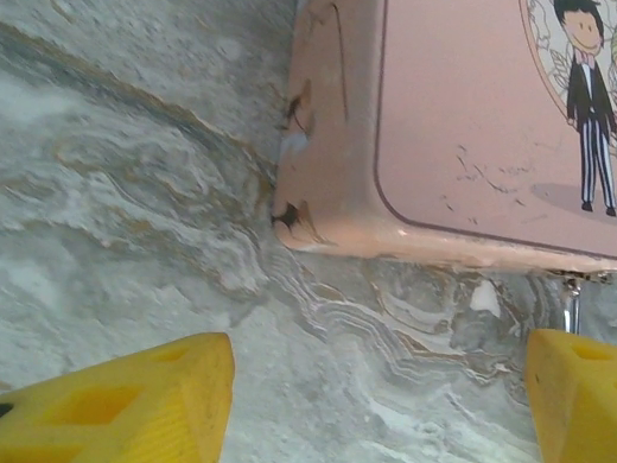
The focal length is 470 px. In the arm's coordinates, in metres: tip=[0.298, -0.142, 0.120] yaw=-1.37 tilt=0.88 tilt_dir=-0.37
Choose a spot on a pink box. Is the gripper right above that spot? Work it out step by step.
Pink box: pixel (514, 92)
Spot straight below the gripper: (228, 332)
Error right in the picture ≈ 0.070 m
Error up in the picture ≈ 0.083 m
Picture right, in the arm's axes = (cos(yaw), sin(yaw)) = (cos(-1.37), sin(-1.37)) = (0.199, -0.980)
Picture up, in the arm's axes = (-sin(yaw), cos(yaw)) = (0.980, 0.199)
Move = error right × picture right + error up × picture up = 0.070 × (0.199, -0.980) + 0.083 × (0.980, 0.199) = (0.095, -0.052) m
Target = tip + move = (0.298, -0.142) + (0.095, -0.052) = (0.393, -0.194) m
Length of the move = √(0.095² + (-0.052)²) = 0.108 m
Lined up (within 0.02 m)? 0.108 ≥ 0.02, so no
